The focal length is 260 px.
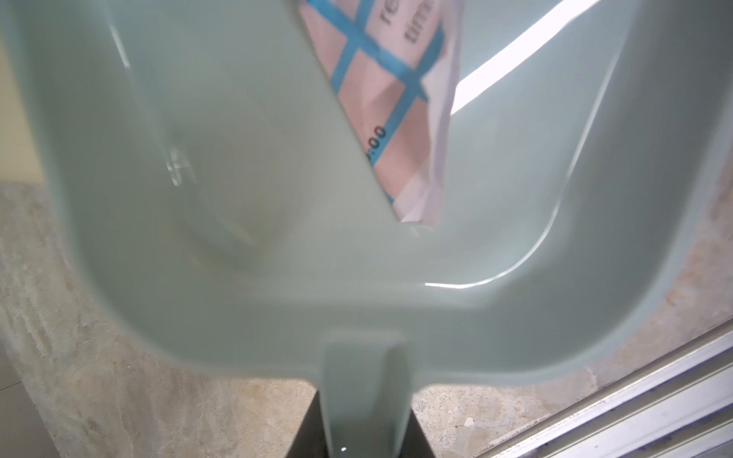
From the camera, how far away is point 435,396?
21.2cm

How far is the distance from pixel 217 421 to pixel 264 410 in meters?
0.057

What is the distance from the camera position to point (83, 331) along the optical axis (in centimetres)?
29.3

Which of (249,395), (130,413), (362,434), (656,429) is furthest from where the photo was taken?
(130,413)

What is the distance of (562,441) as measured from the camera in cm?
19.2

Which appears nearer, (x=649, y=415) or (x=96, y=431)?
(x=649, y=415)

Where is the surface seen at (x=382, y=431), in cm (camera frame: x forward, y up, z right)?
(7.2, -5.0, 0.8)

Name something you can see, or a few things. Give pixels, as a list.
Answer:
- pale blue dustpan (245,245)

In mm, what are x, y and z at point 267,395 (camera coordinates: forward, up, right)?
(245, -137, -84)

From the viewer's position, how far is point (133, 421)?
0.928 feet

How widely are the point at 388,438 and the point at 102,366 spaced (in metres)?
0.378

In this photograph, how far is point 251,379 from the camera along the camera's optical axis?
24.7 centimetres

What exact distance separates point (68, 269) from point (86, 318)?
5.7cm

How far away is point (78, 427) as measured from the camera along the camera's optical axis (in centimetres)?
30.2

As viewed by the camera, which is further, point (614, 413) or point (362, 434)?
point (614, 413)

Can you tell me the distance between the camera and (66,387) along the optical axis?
0.995 ft

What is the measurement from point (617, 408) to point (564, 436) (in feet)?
0.134

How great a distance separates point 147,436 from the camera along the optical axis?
28.0 centimetres
